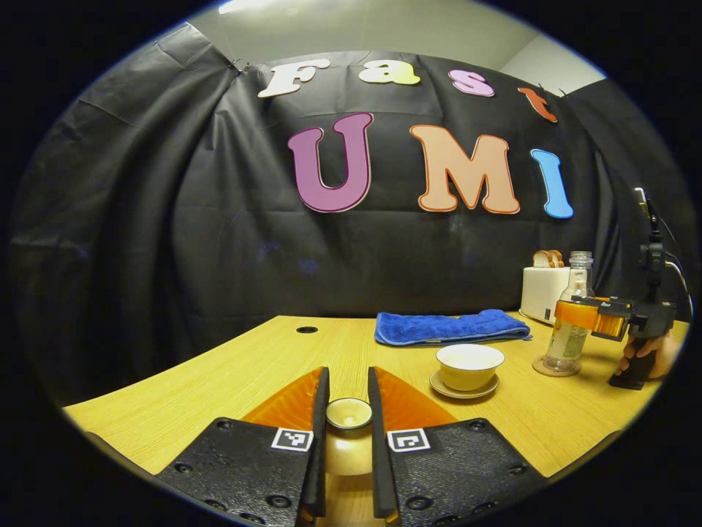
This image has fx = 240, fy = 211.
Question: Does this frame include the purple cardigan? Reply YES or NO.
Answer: NO.

Question: Where in the image can you see the worktop? Don't guess: give "None" if it isn't shown.
Answer: <234, 380>

